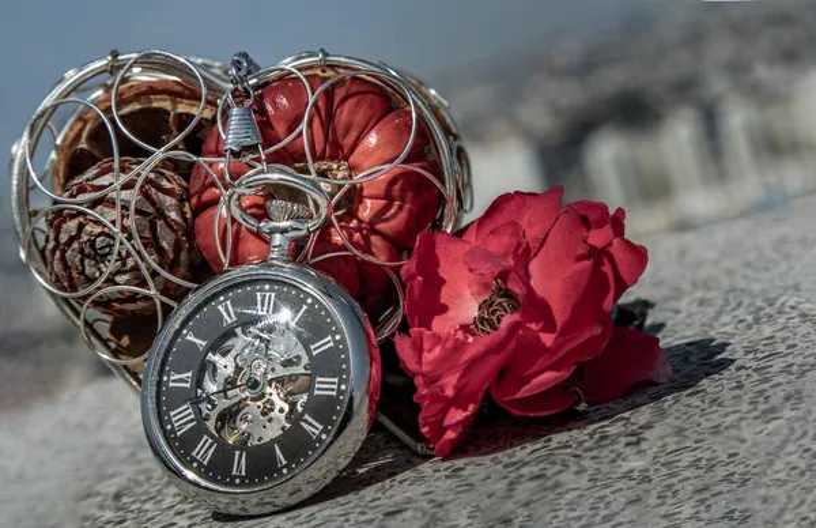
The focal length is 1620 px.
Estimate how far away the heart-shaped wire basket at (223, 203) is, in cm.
33.9
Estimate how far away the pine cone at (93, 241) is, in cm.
33.4
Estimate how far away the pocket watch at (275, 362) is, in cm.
30.0
